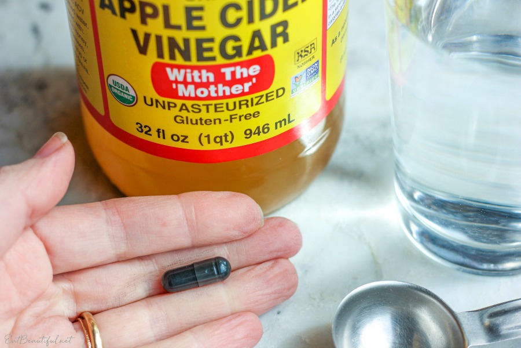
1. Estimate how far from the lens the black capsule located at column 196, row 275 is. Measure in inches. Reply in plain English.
About 13 in.
